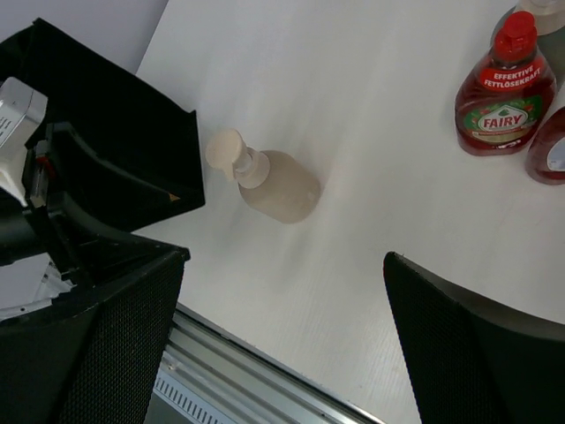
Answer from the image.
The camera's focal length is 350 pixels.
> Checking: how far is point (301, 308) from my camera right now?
50.6 cm
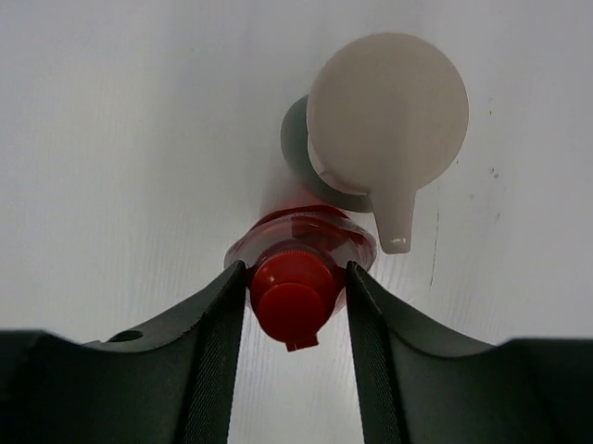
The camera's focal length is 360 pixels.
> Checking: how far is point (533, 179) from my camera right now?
31.1 cm
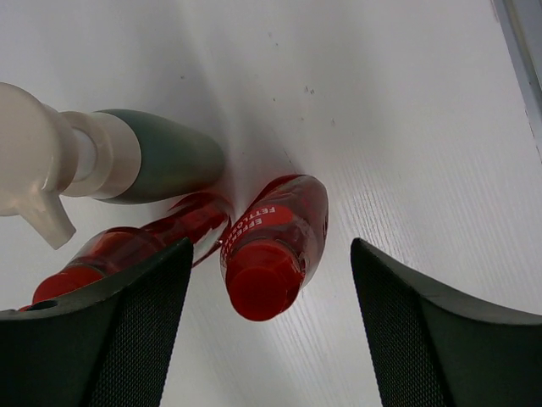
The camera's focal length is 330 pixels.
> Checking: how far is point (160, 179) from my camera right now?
19.7 cm
